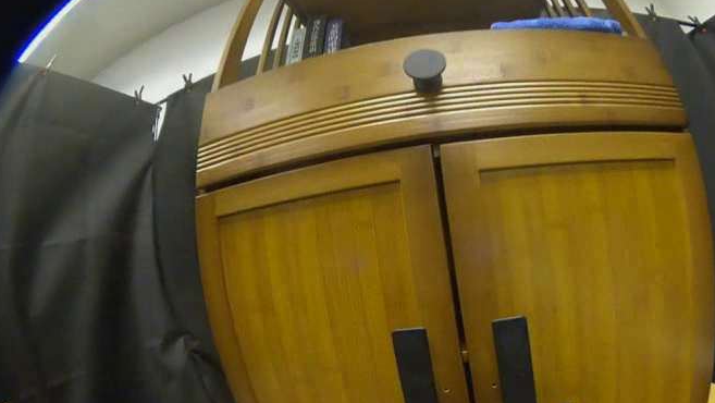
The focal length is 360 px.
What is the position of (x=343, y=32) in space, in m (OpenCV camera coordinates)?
(-0.060, -0.405, 0.662)

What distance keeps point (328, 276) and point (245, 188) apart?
0.148 metres

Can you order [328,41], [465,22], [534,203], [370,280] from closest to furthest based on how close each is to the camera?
[534,203] → [370,280] → [328,41] → [465,22]

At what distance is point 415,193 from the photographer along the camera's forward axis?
336mm

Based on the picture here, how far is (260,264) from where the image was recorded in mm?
369

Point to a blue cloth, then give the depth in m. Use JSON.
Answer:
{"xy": [556, 24], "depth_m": 0.368}

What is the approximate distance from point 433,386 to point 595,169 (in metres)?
0.288

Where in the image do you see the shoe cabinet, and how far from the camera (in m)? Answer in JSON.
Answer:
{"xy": [453, 302], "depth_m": 0.307}

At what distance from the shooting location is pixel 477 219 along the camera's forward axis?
312mm

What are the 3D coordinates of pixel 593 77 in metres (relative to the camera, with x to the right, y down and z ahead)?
(0.246, -0.177, 0.308)

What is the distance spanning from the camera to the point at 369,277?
0.333 metres

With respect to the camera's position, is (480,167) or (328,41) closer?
(480,167)

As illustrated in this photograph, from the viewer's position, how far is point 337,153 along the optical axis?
1.198 feet

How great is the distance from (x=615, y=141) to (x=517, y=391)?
30.6cm

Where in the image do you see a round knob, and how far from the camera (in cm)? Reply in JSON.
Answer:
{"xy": [424, 65], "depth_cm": 31.3}

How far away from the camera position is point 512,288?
0.291 metres

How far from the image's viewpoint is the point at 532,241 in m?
0.293

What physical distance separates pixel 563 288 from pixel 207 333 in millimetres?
1070

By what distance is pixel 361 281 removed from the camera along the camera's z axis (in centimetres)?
33.4

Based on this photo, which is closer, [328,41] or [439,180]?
[439,180]
